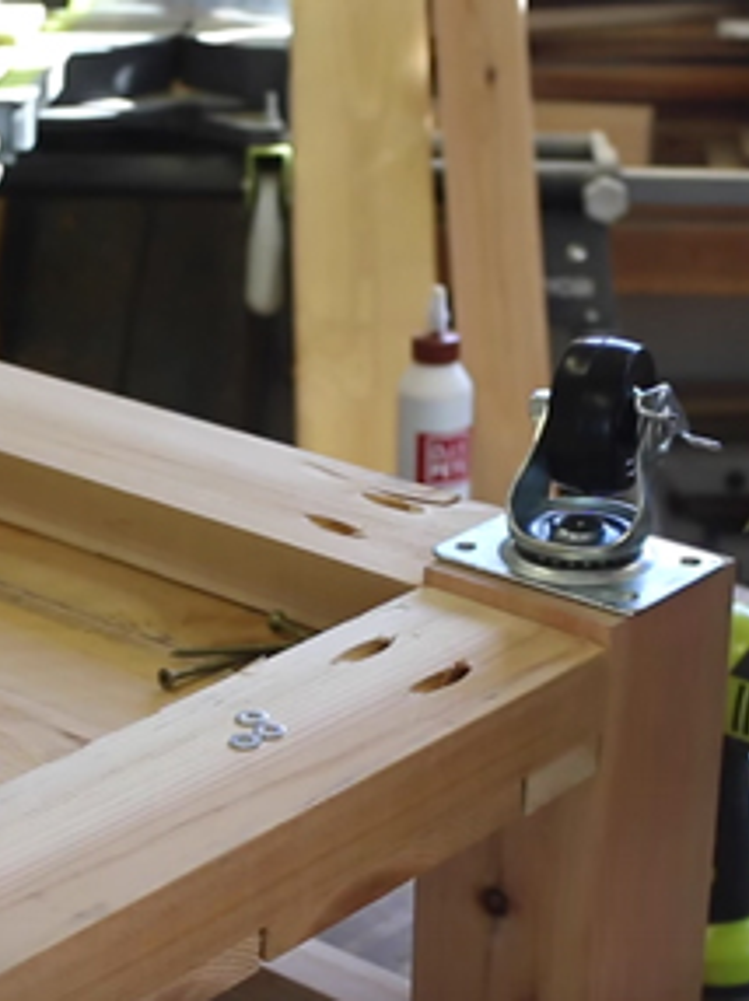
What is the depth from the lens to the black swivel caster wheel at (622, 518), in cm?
94.6
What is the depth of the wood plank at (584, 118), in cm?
319.5
